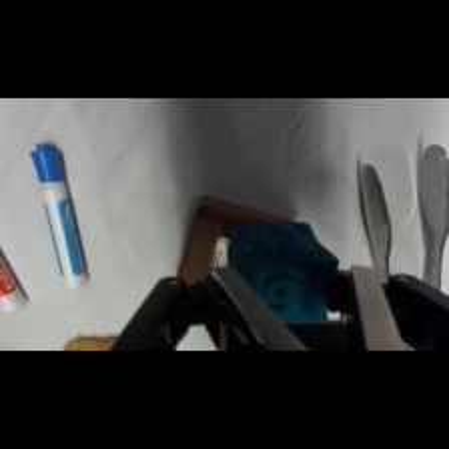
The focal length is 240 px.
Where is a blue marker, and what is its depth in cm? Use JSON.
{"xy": [57, 221], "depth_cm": 19.7}
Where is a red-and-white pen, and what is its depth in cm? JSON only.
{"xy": [9, 283], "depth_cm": 21.9}
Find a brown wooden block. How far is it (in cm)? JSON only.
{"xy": [205, 233], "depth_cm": 17.8}
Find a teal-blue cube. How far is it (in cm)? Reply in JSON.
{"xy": [285, 265], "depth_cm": 11.6}
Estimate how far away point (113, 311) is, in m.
0.241
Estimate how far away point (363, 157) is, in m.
0.204
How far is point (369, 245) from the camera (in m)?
0.228
